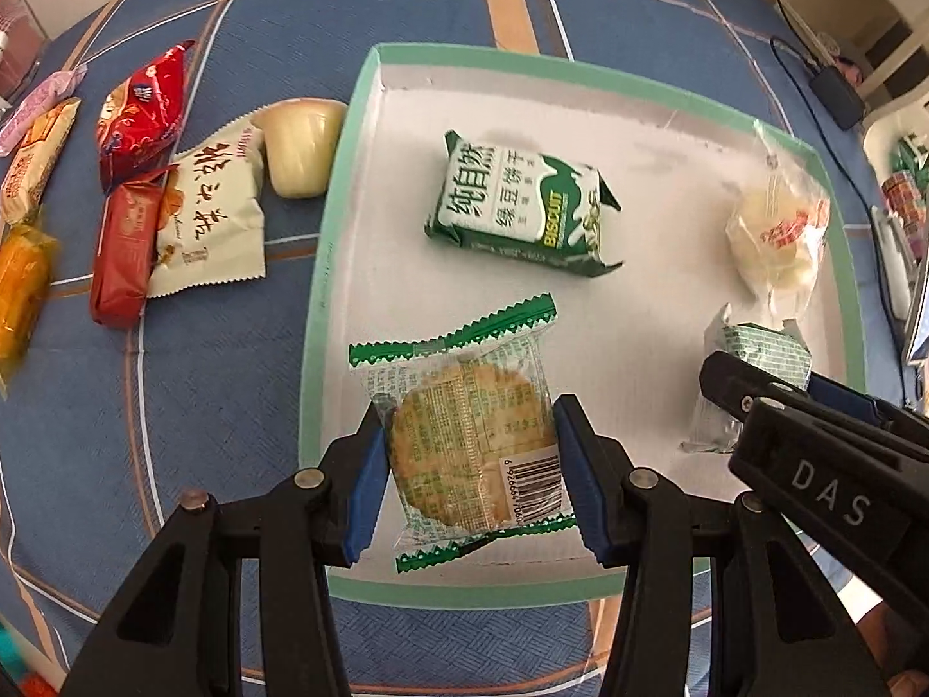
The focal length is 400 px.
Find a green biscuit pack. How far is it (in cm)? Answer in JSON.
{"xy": [525, 202], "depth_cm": 14.2}
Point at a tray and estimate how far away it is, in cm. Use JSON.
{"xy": [644, 333], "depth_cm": 16.3}
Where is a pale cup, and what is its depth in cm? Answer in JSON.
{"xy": [297, 148], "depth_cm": 14.1}
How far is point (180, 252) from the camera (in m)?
0.138
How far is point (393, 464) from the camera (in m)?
0.100
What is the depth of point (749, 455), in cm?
7.0
